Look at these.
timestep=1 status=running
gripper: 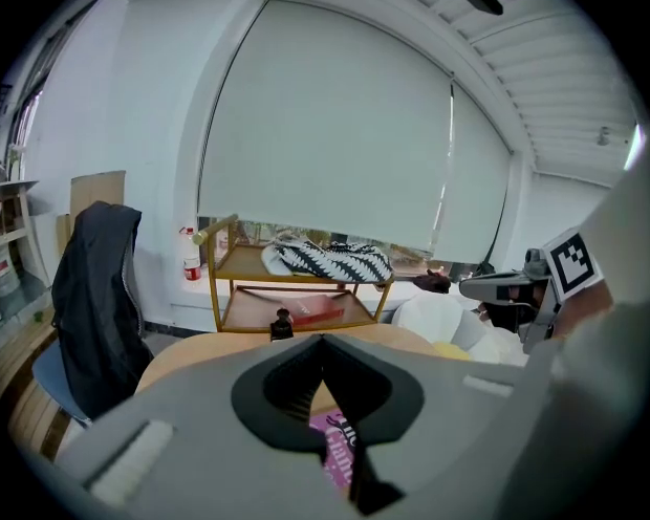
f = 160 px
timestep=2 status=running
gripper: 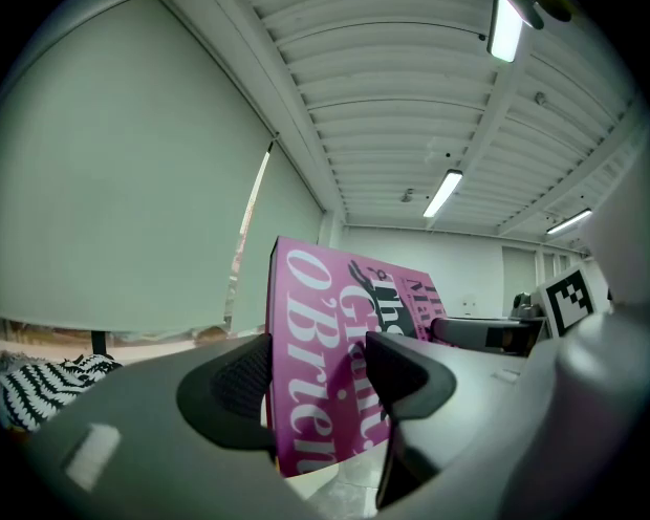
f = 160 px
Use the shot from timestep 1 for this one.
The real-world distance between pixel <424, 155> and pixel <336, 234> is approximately 91 centimetres.
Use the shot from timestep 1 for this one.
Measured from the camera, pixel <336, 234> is 110 centimetres away.
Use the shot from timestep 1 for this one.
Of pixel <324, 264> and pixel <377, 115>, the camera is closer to pixel <324, 264>.
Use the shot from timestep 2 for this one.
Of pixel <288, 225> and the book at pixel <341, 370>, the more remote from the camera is pixel <288, 225>.
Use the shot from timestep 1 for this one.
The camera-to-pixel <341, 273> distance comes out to 47 centimetres.
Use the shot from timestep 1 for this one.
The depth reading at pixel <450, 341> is 93 centimetres.
